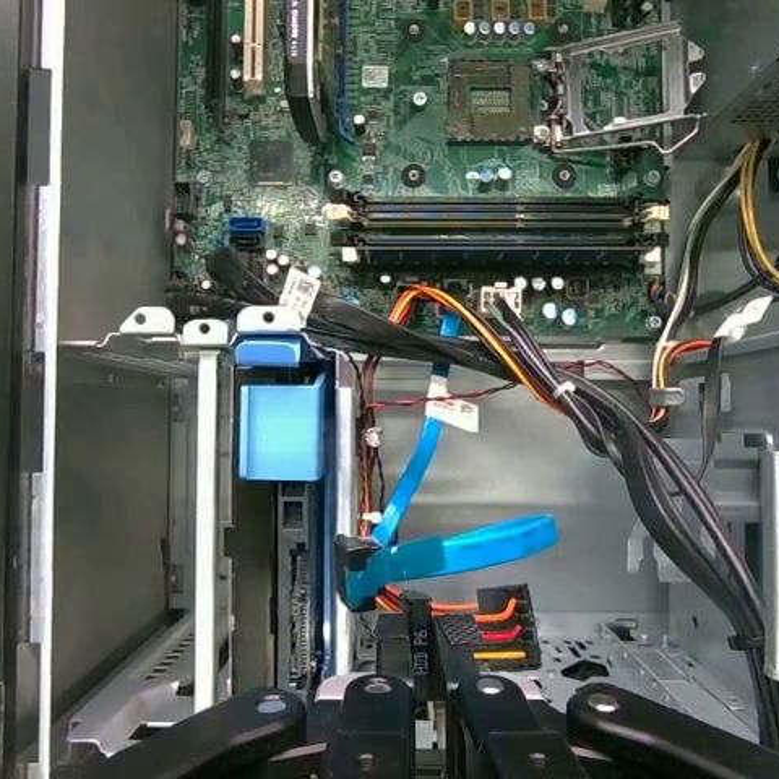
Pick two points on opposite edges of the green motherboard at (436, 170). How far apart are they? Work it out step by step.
Physical size ~ 24.3 cm
Edges: (176, 170), (664, 170)
Apparent size = 664 - 176 = 488 px
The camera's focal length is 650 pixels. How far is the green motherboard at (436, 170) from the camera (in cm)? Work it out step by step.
Depth = focal length * physical size / apparent size = 650 * 24.3 / 488 = 32.4 cm
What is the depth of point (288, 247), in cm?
32.0
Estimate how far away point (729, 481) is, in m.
0.320
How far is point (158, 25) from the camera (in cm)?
29.8
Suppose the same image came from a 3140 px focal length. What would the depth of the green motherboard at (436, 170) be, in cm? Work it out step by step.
Depth = focal length * physical size / apparent size = 3140 * 24.3 / 488 = 156.4 cm
